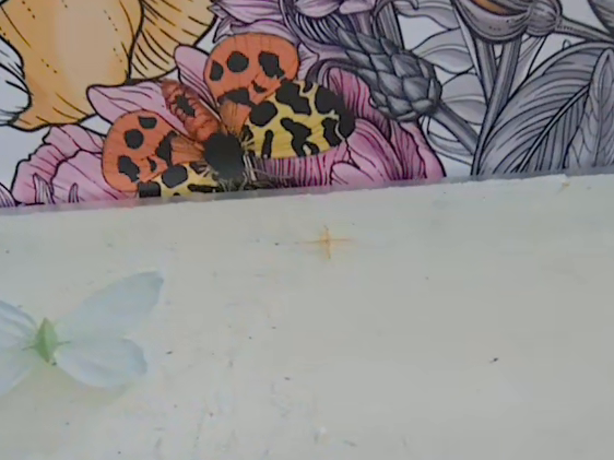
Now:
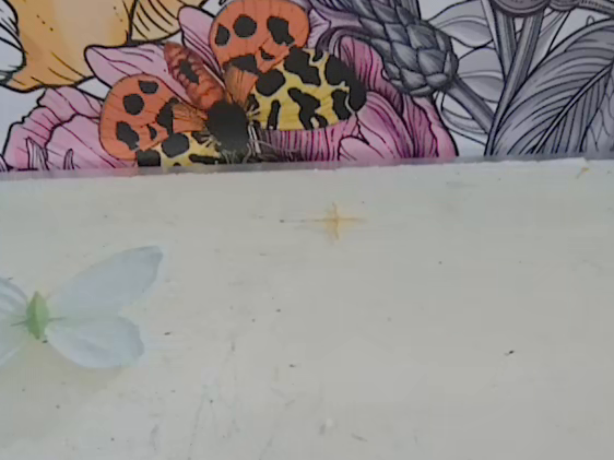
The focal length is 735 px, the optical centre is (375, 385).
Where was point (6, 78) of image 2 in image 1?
[12, 118]
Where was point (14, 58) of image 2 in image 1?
[21, 100]
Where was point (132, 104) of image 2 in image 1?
[133, 139]
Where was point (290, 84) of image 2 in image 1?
[281, 115]
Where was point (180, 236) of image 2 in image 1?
[180, 261]
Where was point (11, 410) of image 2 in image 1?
[23, 428]
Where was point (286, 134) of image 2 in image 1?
[280, 162]
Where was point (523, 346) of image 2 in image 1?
[507, 354]
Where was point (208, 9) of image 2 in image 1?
[202, 47]
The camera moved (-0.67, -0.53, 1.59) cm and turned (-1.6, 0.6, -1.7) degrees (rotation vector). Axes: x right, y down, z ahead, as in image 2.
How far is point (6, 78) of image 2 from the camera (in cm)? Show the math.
In image 1: (12, 118)
Lens distortion: small, but non-square pixels can throw off triangulation
Estimated depth ≈ 40.1 cm
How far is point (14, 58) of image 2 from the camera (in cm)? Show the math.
In image 1: (21, 100)
Lens distortion: small, but non-square pixels can throw off triangulation
Estimated depth ≈ 39.5 cm
